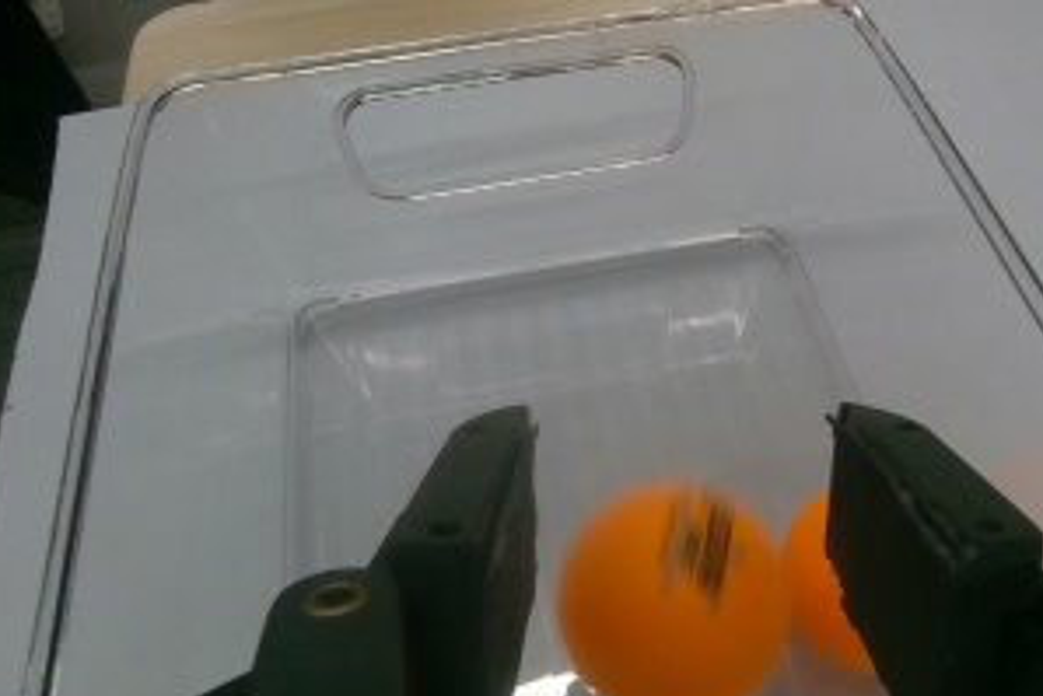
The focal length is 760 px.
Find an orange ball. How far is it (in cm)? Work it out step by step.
Position in the image: (827, 631)
Edges: (799, 511), (839, 663)
Size in pixels = sqrt((839 - 799)^2 + (663 - 511)^2) = 157 px
True size ≈ 3.1 cm
Distance = focal length * true size / size in pixels = 760 * 3.1 / 157 = 15.0 cm
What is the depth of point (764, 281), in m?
0.23
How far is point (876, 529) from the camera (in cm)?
7.5
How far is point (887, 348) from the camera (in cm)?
21.8
